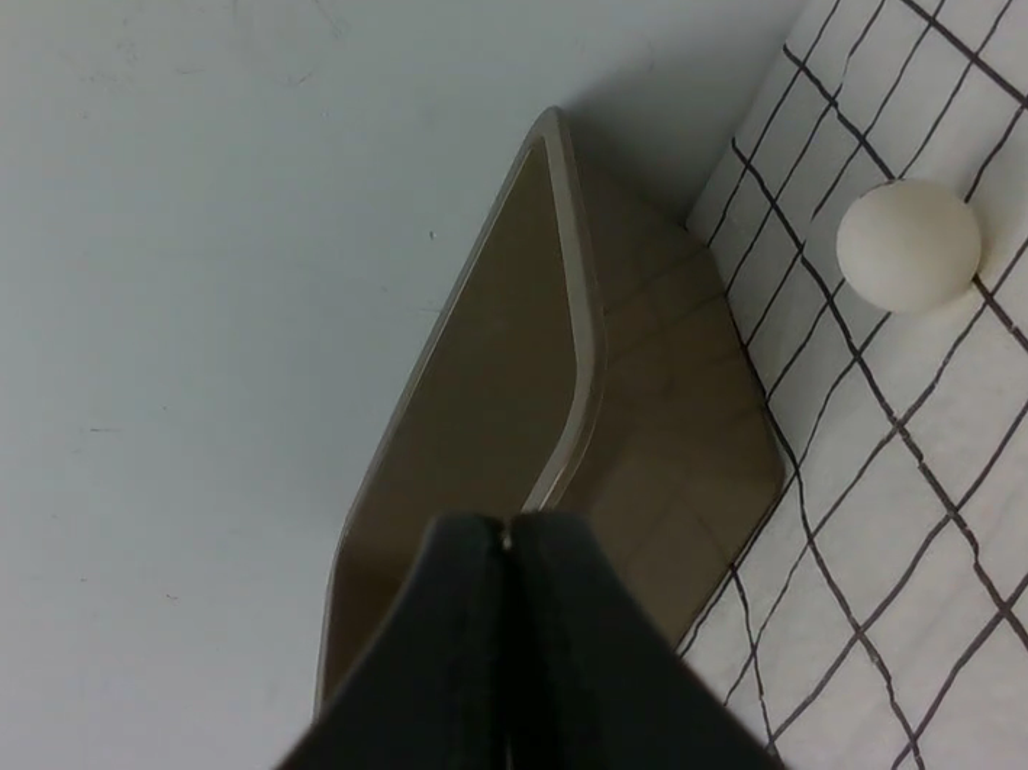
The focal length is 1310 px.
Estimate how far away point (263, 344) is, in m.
0.676
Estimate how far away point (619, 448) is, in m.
0.433
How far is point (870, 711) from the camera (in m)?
0.379
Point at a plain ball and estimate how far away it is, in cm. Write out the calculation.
Location: (909, 242)
Edge pixels: (837, 245), (980, 245)
Size in the image = 980 - 837 = 143 px
Physical size ≈ 4.1 cm
Depth = focal length · physical size / size in the image = 1310 · 4.1 / 143 = 37.6 cm
